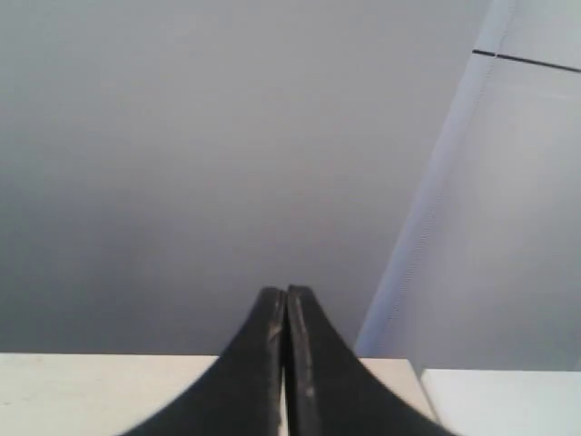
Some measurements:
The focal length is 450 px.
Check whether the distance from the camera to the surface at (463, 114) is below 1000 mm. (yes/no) Yes
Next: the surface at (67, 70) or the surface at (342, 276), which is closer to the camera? The surface at (67, 70)
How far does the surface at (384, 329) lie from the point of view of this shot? About 954 mm
